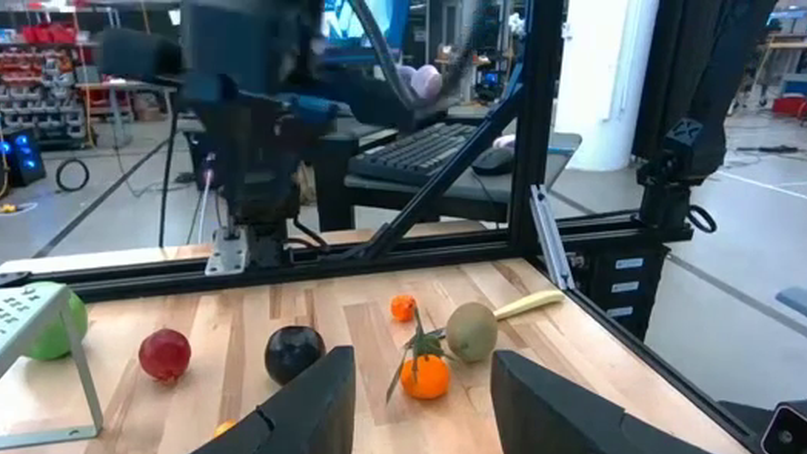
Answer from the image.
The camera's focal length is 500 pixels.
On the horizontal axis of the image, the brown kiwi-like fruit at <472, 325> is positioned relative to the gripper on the right.
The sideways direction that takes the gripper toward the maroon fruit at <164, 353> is left.
